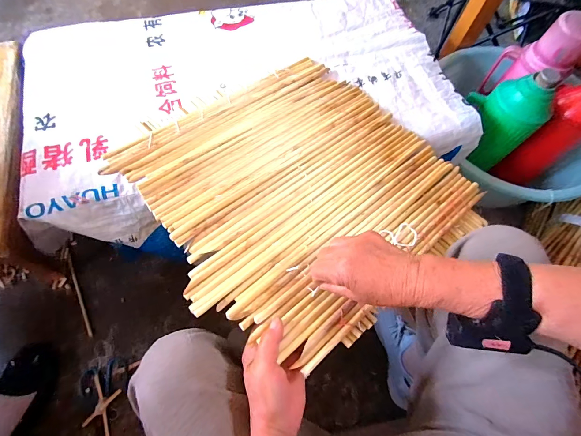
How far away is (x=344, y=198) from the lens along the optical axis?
1.536ft

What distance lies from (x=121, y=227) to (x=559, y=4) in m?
1.26

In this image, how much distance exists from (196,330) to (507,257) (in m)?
0.34

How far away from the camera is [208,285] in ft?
1.22

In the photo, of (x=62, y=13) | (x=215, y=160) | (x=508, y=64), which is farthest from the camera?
(x=62, y=13)

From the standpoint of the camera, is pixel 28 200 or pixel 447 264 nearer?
pixel 447 264

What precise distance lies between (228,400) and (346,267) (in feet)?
0.60

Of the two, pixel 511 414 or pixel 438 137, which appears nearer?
pixel 511 414

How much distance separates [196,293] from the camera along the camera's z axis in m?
0.36

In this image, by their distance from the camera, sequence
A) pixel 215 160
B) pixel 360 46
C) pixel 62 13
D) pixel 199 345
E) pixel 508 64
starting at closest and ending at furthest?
pixel 199 345
pixel 215 160
pixel 360 46
pixel 508 64
pixel 62 13

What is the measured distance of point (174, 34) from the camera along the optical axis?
657 millimetres

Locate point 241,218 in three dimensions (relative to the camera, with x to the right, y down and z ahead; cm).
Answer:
(-6.8, 0.0, 42.5)

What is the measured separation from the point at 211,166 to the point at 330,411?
1.832 feet

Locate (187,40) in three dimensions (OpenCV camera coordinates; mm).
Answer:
(-218, -376, 656)

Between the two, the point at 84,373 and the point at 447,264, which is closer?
the point at 447,264

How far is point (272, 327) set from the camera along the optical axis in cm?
33.6

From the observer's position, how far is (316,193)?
0.46 m

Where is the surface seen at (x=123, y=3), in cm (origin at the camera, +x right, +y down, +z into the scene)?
(-59.6, -76.7, 110.8)

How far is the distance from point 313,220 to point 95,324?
58.4cm

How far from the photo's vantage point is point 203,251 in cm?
39.1

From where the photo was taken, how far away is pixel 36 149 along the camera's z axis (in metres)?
0.53

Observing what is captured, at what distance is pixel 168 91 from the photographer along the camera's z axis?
1.979 feet

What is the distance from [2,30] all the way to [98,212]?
3.303ft
